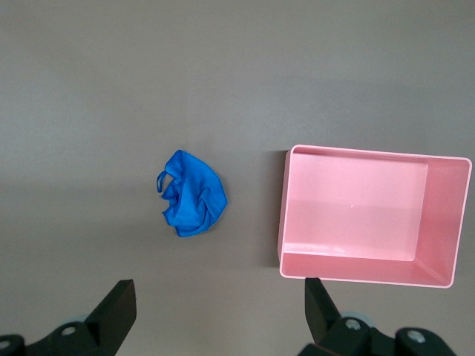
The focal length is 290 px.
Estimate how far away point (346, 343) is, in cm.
9.4
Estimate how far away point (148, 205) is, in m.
0.612
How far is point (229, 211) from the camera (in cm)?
61.4
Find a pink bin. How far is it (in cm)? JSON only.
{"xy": [372, 216], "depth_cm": 61.2}
